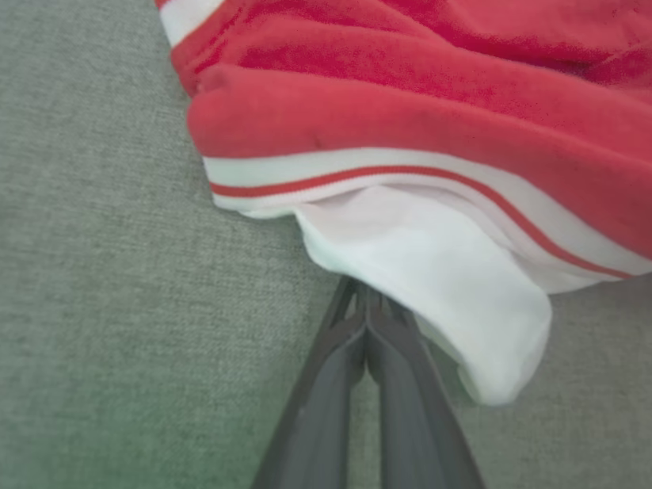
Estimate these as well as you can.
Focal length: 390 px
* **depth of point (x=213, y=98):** 9.4 cm
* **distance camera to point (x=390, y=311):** 9.1 cm
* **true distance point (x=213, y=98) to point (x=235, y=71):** 1.0 cm
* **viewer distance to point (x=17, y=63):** 11.8 cm
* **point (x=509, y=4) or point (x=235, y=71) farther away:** Point (x=509, y=4)
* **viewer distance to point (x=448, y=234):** 10.1 cm
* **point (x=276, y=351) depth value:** 9.7 cm
